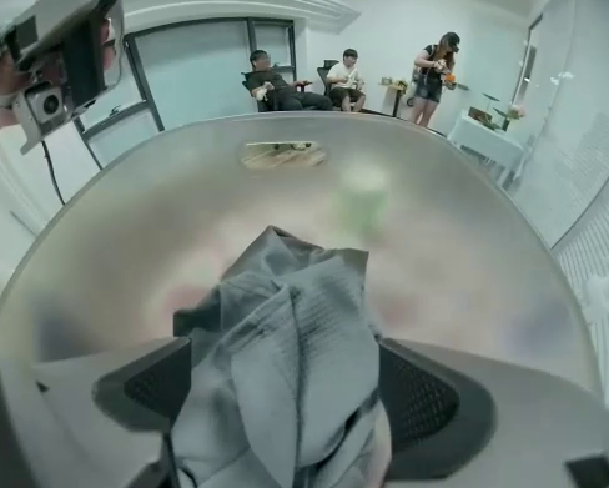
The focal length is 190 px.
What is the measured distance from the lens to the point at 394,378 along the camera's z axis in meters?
0.069

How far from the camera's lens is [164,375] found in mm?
52

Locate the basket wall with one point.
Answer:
[185,206]

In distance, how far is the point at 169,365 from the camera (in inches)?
2.16

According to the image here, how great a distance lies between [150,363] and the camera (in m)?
0.046
